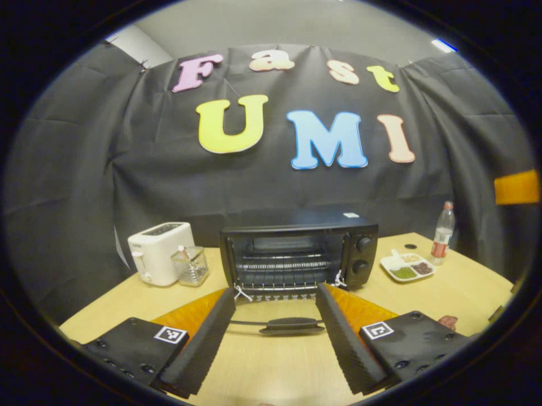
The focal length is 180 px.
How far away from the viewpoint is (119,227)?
2.364 ft

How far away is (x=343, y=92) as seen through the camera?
2.435ft

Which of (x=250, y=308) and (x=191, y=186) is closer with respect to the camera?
(x=250, y=308)

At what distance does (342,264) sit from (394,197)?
23.48 inches

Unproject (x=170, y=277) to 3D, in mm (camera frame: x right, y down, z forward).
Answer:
(-308, 259, 446)

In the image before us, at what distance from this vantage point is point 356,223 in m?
0.380

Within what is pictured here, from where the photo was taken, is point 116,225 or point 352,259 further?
point 116,225

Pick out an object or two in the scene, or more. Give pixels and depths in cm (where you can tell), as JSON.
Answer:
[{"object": "wooden table", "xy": [410, 246], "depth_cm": 56.9}, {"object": "white toaster", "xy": [158, 252], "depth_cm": 42.1}, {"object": "drink bottle", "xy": [442, 232]}, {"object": "black electric oven", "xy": [300, 254]}, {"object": "clear glass holder", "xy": [191, 265]}]

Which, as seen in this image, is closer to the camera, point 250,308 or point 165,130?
point 250,308

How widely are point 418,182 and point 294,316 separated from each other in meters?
0.925

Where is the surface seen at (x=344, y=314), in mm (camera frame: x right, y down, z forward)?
(46, 79, 86)

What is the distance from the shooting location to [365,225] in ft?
1.176

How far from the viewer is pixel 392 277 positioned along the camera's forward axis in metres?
0.404

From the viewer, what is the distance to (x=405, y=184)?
72.8 cm

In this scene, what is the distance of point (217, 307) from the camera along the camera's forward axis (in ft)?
0.340

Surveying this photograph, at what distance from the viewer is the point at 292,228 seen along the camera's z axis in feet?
1.228

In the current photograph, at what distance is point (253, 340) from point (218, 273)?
32.9 cm

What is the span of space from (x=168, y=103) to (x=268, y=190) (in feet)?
2.623
